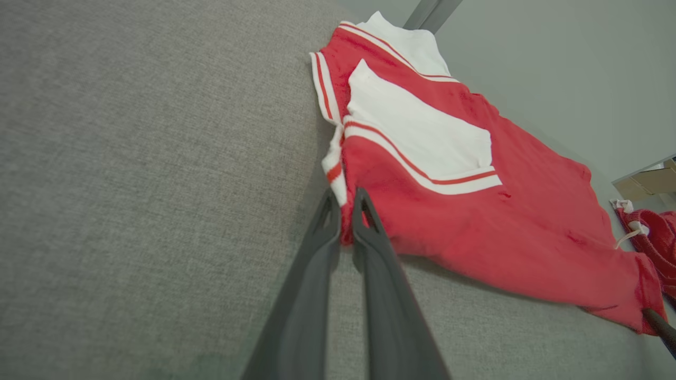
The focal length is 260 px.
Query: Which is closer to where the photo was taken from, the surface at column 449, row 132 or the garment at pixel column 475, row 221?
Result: It's the garment at pixel column 475, row 221.
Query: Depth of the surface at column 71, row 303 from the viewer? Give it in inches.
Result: Estimated at 3.3 inches.
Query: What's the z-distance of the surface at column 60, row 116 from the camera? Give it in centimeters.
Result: Somewhere near 10.7 centimeters.
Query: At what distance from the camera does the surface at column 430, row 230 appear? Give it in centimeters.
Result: That's 14.5 centimeters.
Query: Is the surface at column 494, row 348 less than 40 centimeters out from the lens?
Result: Yes.
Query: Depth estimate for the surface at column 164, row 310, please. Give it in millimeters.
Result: Around 96 millimeters.
